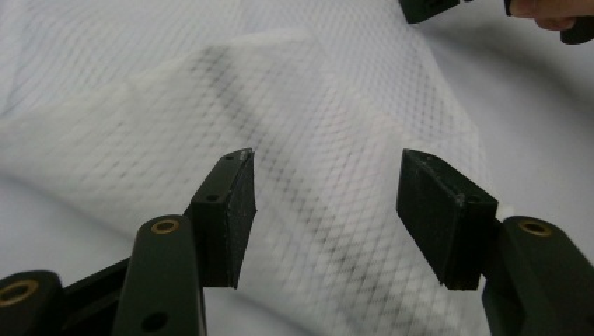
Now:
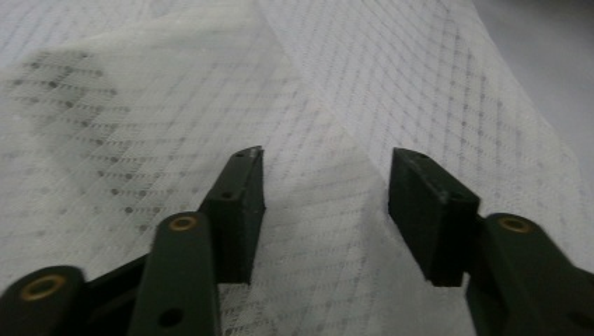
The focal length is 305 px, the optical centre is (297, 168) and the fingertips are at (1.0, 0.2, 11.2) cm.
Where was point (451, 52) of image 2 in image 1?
[417, 74]
